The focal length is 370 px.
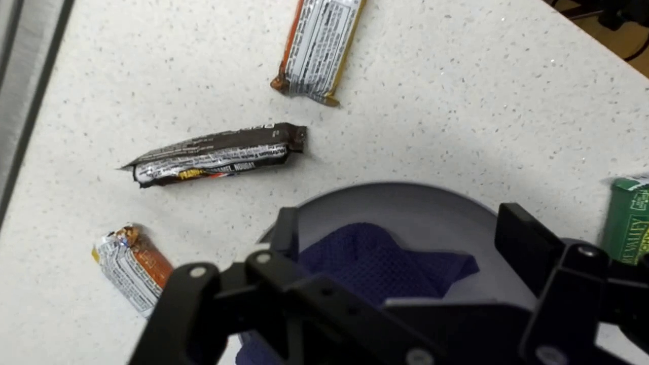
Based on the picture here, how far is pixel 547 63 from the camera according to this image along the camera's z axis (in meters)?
0.26

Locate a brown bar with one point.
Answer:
(218, 154)

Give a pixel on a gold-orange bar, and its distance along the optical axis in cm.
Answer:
[322, 48], 23.8 cm

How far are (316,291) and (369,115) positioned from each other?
0.674ft

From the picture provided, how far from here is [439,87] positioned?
26.8 centimetres

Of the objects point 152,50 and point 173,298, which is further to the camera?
point 152,50

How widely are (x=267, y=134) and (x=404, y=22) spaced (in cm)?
12.3

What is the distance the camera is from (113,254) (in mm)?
307

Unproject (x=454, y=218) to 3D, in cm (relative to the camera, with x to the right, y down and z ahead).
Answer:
(10.1, 3.2, 29.7)

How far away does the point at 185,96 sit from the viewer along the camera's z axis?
278 mm

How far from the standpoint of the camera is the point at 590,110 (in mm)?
269

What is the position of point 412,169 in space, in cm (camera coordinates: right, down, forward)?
(6.7, -0.7, 29.1)

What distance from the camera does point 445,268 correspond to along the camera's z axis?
0.963 ft

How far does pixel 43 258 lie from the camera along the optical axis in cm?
33.4

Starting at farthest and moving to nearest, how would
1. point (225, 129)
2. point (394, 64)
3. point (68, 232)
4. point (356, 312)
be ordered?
1. point (68, 232)
2. point (225, 129)
3. point (394, 64)
4. point (356, 312)

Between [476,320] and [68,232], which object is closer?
[476,320]

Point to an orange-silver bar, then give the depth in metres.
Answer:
(134, 270), 0.302 metres

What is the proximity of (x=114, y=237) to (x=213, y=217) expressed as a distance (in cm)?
8.6

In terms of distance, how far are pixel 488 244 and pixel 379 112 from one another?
14.2 centimetres

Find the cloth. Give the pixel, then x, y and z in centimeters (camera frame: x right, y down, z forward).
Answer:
(365, 263), at (2.7, 6.2, 26.8)

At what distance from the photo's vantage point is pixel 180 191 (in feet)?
1.00
